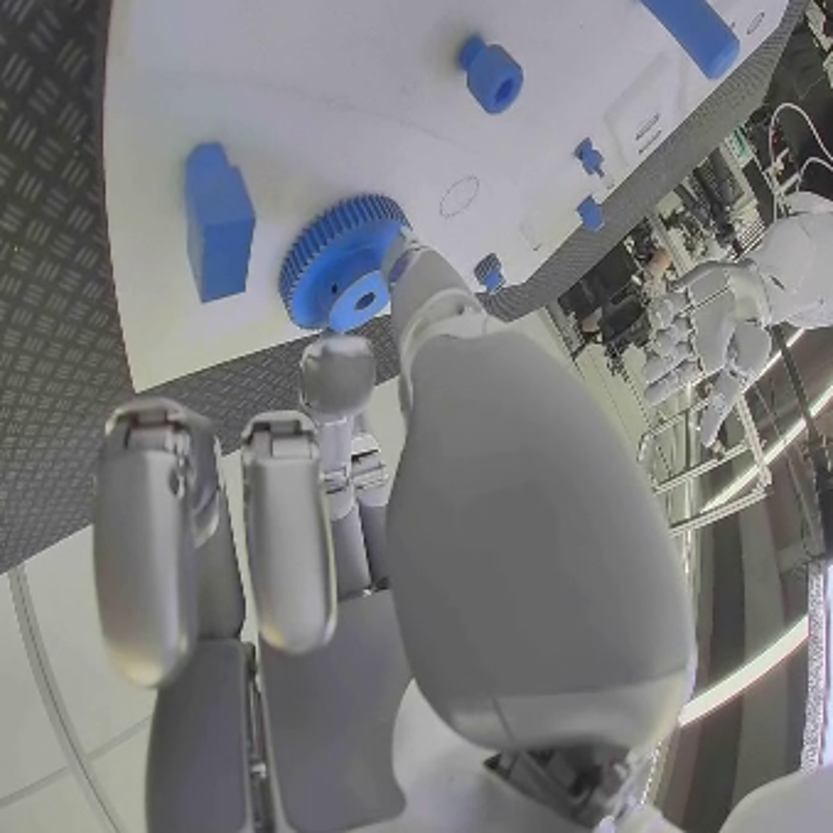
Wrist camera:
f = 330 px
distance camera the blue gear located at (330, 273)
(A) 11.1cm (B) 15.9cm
(A)
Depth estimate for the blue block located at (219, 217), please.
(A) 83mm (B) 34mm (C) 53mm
(C)
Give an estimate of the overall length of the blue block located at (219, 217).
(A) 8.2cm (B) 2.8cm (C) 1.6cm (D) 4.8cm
(B)
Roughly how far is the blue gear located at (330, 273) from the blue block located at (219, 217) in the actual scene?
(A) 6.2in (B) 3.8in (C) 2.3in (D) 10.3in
(C)
